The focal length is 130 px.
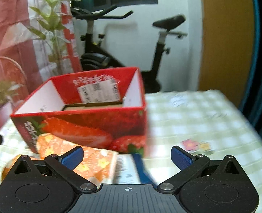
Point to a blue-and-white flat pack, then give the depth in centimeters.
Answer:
(133, 167), 20.7 centimeters

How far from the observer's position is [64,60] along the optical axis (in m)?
0.841

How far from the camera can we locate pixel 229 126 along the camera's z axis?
1.050 ft

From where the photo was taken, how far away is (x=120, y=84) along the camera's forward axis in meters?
0.421

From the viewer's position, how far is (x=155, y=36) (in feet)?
3.639

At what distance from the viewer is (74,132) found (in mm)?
233

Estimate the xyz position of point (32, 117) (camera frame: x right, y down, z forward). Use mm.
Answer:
(-194, 19, 216)

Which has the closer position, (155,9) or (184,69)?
(155,9)

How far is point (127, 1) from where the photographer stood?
1.073 meters

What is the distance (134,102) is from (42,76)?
27.38 inches

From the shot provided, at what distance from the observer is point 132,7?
1007 mm

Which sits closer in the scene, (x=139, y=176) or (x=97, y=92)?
(x=139, y=176)

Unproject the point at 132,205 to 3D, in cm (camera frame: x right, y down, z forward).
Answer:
(0.1, 4.0, 4.4)

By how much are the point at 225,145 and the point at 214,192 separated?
1.001 ft

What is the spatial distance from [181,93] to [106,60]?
735 mm

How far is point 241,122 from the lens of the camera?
325 mm

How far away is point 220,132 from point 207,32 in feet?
1.582

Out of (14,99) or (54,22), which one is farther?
(54,22)
